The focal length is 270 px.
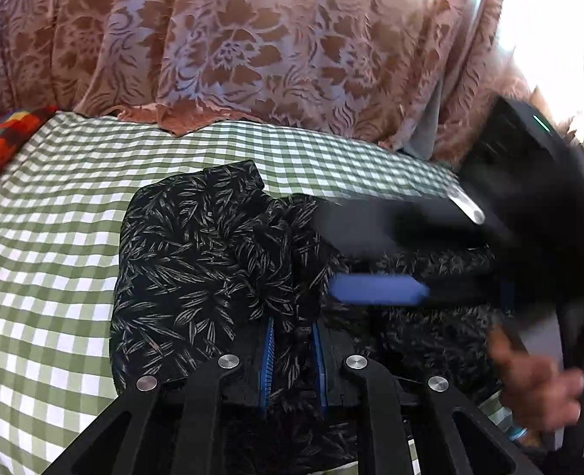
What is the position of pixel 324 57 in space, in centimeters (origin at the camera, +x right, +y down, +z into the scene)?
(6.1, -34.4, 42.4)

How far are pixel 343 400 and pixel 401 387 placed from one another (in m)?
0.018

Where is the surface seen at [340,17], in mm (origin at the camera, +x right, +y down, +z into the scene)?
(85, -396, 355)

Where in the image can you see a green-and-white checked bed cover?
(33, 260)

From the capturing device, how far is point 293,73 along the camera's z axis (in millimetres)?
441

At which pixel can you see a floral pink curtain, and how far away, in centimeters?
(228,43), 38.1 centimeters

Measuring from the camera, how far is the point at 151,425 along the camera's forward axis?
4.8 centimetres

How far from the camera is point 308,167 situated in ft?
1.281

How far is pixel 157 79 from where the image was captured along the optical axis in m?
0.382

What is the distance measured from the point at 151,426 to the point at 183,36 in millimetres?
448

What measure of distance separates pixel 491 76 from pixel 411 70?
0.196 meters

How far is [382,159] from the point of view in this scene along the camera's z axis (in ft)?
1.640

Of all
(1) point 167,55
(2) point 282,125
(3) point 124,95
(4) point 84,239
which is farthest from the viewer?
(2) point 282,125

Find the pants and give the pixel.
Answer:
[198, 260]

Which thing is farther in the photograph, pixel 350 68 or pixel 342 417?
pixel 350 68

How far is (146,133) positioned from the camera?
0.368 meters

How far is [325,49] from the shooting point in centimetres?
41.3

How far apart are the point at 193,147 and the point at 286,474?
39.5 cm

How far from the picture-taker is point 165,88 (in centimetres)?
34.3
